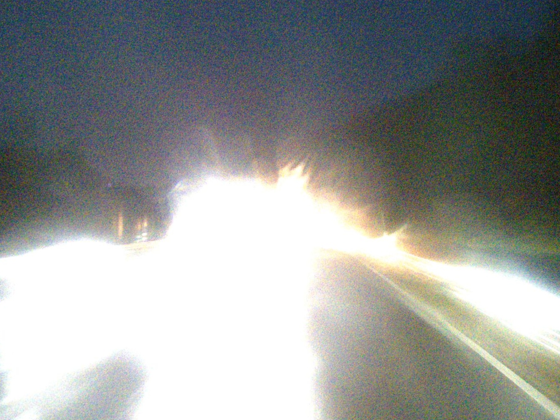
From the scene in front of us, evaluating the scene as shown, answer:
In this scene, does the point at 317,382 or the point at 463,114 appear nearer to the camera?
the point at 317,382

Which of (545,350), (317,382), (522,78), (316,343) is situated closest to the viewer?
(317,382)

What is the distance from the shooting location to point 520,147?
2576cm

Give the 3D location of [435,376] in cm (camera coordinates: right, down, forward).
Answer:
(160, 164, 728)

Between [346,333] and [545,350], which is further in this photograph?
[346,333]

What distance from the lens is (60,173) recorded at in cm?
1860

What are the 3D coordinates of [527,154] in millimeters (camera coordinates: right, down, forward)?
(8706, -1863, 24717)

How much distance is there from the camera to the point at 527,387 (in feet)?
22.0

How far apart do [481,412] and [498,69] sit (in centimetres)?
4437

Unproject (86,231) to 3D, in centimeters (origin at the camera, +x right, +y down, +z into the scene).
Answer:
(-535, 58, 2052)

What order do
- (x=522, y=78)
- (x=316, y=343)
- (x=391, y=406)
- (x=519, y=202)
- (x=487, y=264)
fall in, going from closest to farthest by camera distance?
(x=391, y=406), (x=316, y=343), (x=487, y=264), (x=519, y=202), (x=522, y=78)

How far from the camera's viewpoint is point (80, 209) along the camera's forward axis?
19852 mm

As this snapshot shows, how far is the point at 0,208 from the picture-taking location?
48.1ft

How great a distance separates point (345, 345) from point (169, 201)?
28.8m

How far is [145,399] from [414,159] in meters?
61.1

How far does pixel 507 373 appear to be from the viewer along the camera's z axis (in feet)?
24.1

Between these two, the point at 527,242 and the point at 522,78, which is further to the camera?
the point at 522,78

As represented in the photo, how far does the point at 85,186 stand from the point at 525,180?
1466 cm

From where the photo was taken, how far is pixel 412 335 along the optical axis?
391 inches

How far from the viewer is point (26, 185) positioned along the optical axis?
53.4 feet

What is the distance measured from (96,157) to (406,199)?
36621 millimetres

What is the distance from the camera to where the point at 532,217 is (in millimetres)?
20835

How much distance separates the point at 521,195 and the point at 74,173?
1515 cm
